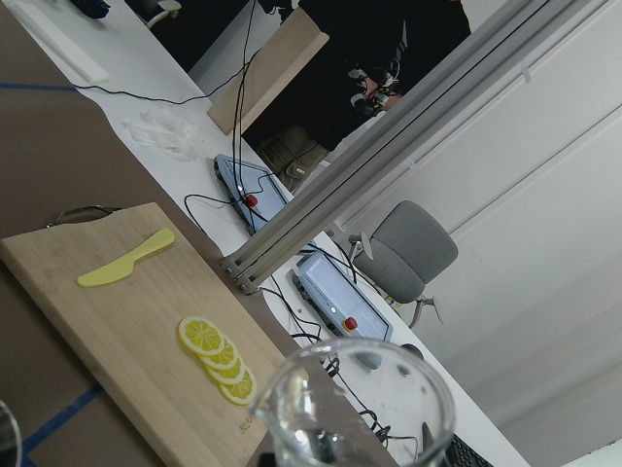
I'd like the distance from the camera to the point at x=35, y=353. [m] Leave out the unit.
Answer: 0.403
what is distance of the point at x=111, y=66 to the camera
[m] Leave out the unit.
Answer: 1.073
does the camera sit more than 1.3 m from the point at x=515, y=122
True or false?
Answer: true
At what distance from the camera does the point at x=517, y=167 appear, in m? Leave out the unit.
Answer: 2.308
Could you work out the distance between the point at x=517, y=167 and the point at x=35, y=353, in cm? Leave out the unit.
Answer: 234.9
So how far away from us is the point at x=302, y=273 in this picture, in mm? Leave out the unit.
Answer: 1044
